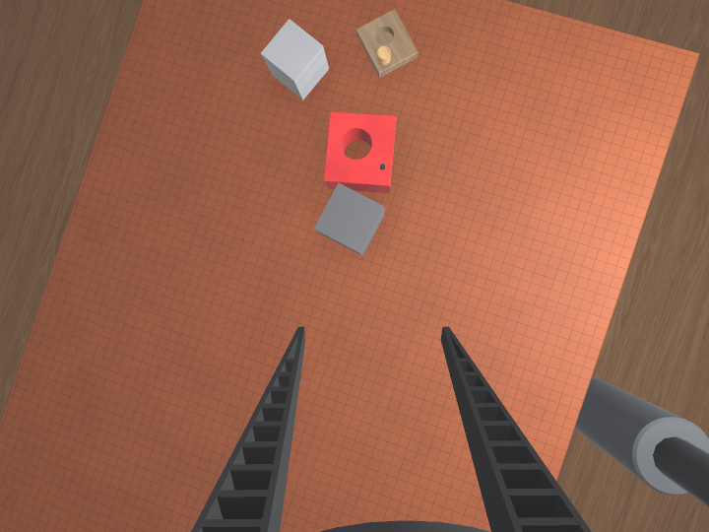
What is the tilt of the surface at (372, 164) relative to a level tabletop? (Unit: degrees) 0
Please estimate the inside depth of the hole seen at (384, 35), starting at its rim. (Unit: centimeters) 1.1
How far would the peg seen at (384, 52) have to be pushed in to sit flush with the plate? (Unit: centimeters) 1.4
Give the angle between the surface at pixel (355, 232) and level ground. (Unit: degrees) 0
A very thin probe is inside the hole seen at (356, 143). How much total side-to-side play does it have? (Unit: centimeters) 3.8
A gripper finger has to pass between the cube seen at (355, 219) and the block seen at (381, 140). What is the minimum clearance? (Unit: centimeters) 0.5
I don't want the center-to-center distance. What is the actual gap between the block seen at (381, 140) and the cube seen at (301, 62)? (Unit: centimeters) 5.3
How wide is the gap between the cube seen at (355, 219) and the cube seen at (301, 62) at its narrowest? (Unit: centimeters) 13.4
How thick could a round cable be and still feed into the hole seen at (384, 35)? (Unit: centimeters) 2.4
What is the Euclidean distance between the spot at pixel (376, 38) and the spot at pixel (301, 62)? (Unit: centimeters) 11.5
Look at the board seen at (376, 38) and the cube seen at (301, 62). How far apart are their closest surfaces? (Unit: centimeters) 5.2
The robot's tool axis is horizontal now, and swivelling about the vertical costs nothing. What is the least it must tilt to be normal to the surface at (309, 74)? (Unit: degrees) 0
